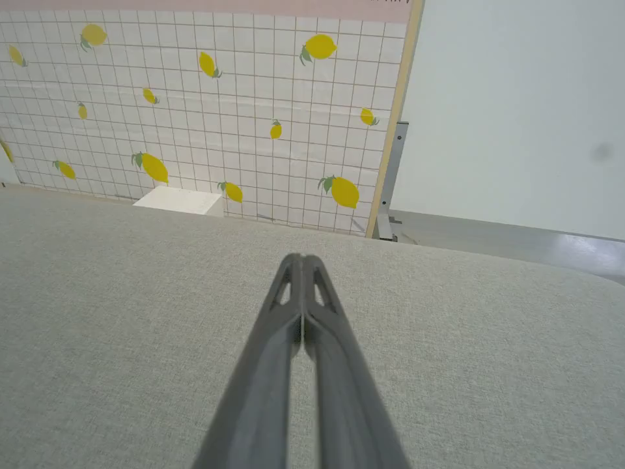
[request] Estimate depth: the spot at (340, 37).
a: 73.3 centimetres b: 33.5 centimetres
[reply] a: 73.3 centimetres
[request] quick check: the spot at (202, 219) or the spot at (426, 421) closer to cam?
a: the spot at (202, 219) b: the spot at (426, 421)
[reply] b: the spot at (426, 421)
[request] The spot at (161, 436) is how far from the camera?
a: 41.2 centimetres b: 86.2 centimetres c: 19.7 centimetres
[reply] c: 19.7 centimetres
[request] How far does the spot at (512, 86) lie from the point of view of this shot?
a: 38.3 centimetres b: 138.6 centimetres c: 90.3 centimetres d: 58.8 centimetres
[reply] c: 90.3 centimetres
